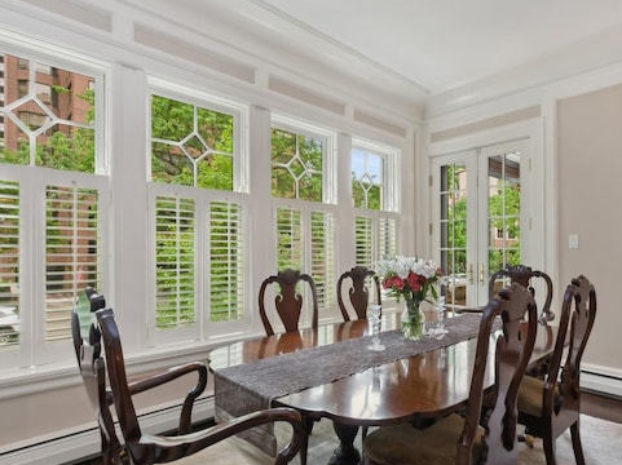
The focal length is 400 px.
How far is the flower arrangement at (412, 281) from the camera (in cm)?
208.6
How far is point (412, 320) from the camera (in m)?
2.180
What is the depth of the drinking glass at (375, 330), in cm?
211.9
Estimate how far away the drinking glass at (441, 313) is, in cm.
239.1
